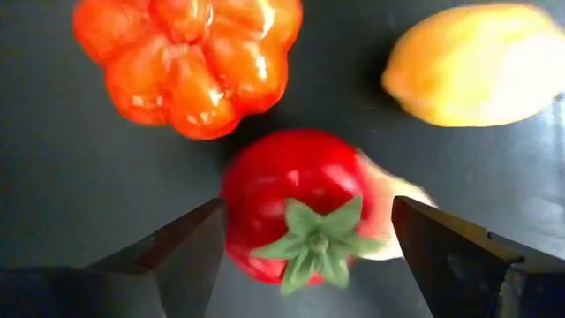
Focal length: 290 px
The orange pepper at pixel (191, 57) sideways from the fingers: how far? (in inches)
Approximately 1.6 inches left.
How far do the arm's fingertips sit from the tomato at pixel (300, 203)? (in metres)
Distance is 0.012 metres.
